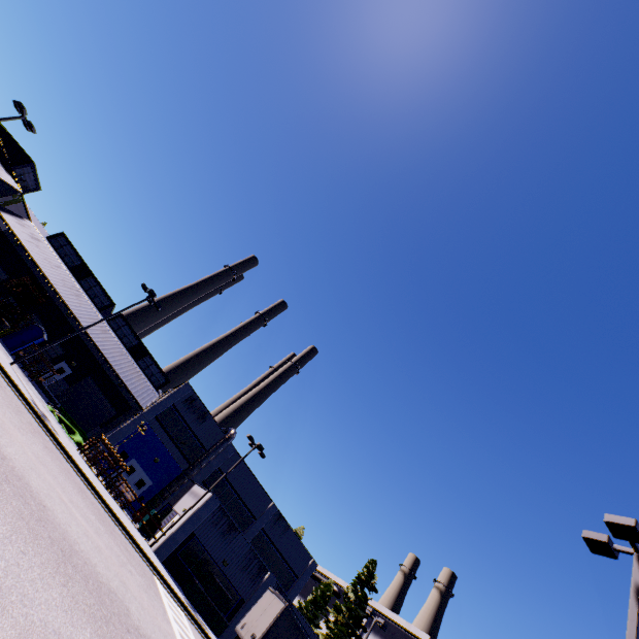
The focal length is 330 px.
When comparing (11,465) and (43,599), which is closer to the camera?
(43,599)

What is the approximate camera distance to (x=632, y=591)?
8564mm

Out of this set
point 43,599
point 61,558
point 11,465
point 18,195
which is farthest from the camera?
point 18,195

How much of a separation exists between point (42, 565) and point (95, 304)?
4103cm

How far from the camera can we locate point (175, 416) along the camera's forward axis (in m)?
33.1

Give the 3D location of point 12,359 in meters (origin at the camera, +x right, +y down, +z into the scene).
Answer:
(-25.40, 3.30, 27.15)

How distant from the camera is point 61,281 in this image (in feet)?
111

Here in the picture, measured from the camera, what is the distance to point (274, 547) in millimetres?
34998

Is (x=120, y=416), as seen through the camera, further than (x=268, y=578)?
Yes

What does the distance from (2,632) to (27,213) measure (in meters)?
43.5

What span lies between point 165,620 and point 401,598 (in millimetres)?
59623

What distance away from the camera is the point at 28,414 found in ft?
55.8

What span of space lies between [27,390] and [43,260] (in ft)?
61.9

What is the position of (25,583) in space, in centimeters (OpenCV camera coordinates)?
(-503, 452, 564)

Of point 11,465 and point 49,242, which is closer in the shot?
point 11,465

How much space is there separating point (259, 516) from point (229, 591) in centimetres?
993

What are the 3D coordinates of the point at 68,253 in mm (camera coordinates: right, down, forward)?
(-31107, -8214, 40557)

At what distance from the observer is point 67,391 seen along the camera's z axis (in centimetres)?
3488

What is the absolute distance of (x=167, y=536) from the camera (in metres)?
23.6

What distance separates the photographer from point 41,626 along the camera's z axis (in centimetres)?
524

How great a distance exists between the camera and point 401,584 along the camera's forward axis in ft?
191

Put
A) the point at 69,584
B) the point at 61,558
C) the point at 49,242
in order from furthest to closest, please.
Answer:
1. the point at 49,242
2. the point at 61,558
3. the point at 69,584

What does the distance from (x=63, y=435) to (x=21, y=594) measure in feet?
66.7
